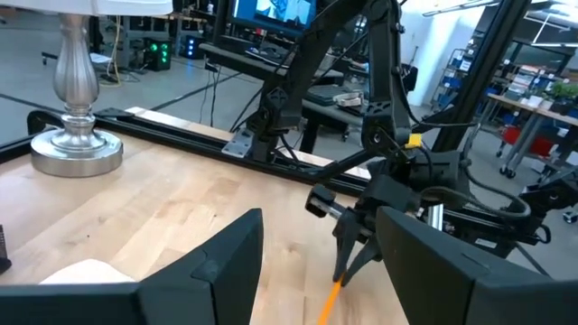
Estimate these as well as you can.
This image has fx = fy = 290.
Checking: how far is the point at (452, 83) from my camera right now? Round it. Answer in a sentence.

The depth of the point at (452, 83) is 470 centimeters.

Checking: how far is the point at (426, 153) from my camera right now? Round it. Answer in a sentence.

The depth of the point at (426, 153) is 39 centimeters.

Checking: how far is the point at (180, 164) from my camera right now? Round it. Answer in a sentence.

The depth of the point at (180, 164) is 57 centimeters.

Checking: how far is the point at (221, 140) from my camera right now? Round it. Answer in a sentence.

The depth of the point at (221, 140) is 69 centimeters.

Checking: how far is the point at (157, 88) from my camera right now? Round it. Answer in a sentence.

The depth of the point at (157, 88) is 376 centimeters.

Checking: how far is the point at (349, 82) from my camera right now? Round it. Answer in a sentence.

The depth of the point at (349, 82) is 143 centimeters.

